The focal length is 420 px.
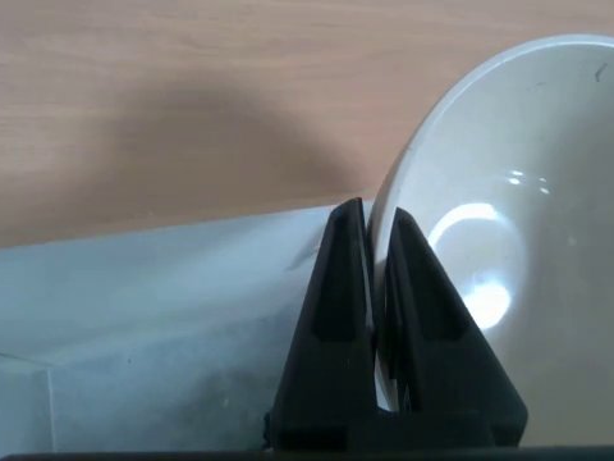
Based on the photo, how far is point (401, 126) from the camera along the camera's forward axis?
24.8 centimetres

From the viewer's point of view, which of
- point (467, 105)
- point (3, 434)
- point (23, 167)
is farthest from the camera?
point (3, 434)

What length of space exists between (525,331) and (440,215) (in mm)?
59

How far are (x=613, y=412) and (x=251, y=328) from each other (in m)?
0.838

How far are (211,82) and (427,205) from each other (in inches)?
5.21

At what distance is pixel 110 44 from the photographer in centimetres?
20.8

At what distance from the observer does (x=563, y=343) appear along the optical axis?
6.10 inches

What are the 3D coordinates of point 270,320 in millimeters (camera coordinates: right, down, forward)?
(-80, 201, 940)

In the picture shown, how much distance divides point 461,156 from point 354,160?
0.291 feet

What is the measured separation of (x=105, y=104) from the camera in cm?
19.5

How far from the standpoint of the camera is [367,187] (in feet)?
0.744

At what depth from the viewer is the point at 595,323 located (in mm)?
153

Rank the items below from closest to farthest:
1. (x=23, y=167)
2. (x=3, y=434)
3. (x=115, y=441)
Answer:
(x=23, y=167), (x=3, y=434), (x=115, y=441)

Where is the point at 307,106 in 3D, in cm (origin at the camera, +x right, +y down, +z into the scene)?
(0.1, -6.8, 23.1)

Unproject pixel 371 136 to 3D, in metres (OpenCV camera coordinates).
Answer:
(0.037, -0.054, 0.237)

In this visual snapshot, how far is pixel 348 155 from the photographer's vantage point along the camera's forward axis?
0.227 meters

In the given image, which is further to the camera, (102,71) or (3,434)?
(3,434)

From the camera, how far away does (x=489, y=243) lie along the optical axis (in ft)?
0.534

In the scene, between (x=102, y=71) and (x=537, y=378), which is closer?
(x=537, y=378)

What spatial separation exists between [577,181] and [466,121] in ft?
0.198

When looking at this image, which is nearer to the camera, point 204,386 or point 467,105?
point 467,105

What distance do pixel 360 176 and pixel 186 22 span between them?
124mm

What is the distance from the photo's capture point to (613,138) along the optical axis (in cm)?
14.2
